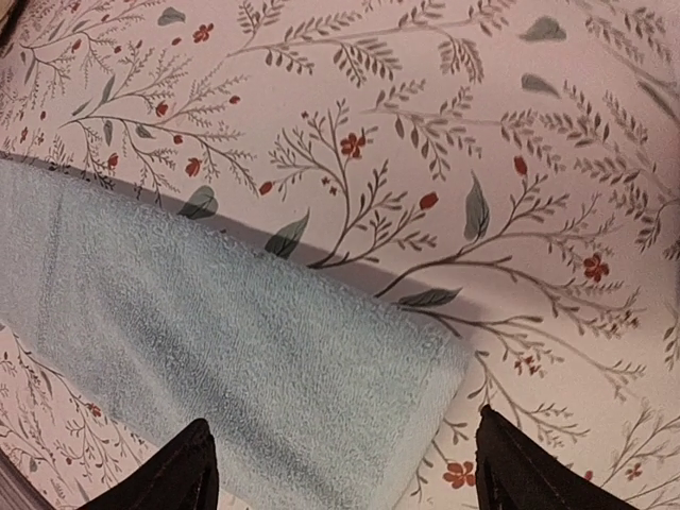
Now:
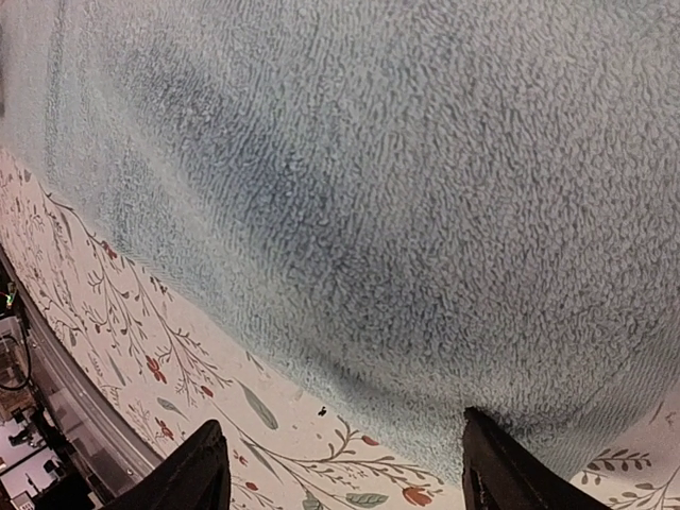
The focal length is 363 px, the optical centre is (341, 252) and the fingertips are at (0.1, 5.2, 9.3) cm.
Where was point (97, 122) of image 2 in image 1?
[95, 331]
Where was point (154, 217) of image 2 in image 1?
[141, 401]
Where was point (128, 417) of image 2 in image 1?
out of view
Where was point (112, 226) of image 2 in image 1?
[109, 402]
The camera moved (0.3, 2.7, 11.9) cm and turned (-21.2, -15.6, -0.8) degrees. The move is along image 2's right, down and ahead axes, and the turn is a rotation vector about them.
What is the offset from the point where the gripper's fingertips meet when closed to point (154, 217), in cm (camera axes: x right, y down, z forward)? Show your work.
Match in image 1: (141, 401)
Lens distortion: too large to triangulate
Depth: about 13.4 cm
Right of the camera: about -7.6 cm
Down from the camera: about -1.4 cm
Offset = (right, down, depth) - fingertips = (-7.6, -1.4, 13.4) - (0.1, 5.2, 9.3) = (-7.7, -6.6, 4.1) cm
Between the fingers? no
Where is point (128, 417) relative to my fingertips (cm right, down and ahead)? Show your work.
Match in image 1: out of view, so can't triangulate
Depth: about 25.0 cm
Right of the camera: about -18.2 cm
Down from the camera: about 14.0 cm
Offset = (right, down, depth) - fingertips = (-18.2, 14.0, 25.0) - (0.1, 5.2, 9.3) = (-18.3, 8.8, 15.7) cm
Between the fingers? no
